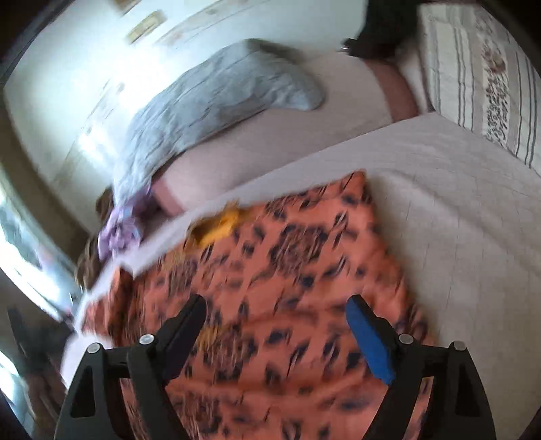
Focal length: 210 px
The point at (289, 301) appears at a camera distance of 202 mm.
The range from the camera to the point at (282, 185) is 373 mm.
Depth comparison of the point at (194, 179) and the point at (366, 293): the farther is the point at (194, 179).
Of the pair the point at (102, 264) and the point at (175, 128), the one farther out is the point at (102, 264).
From where the picture was taken, the point at (433, 282) is about 143 mm away.
